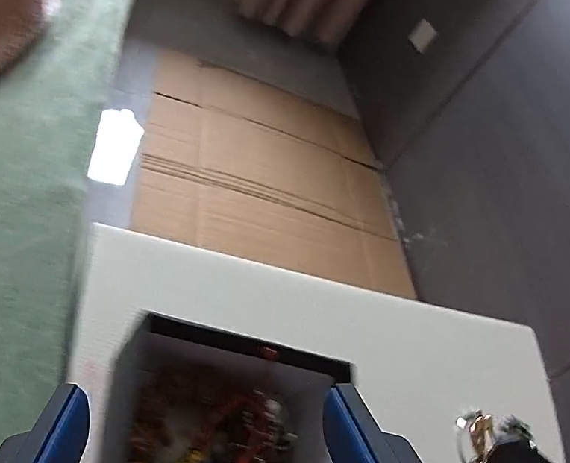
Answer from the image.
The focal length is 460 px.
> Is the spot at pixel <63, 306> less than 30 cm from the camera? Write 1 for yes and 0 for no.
1
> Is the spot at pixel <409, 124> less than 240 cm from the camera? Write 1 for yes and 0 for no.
1
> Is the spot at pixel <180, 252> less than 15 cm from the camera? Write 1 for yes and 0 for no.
0
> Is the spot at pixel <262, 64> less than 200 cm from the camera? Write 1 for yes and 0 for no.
1
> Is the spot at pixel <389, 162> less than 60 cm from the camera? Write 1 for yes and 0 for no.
0
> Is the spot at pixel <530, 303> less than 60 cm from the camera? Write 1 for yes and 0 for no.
0
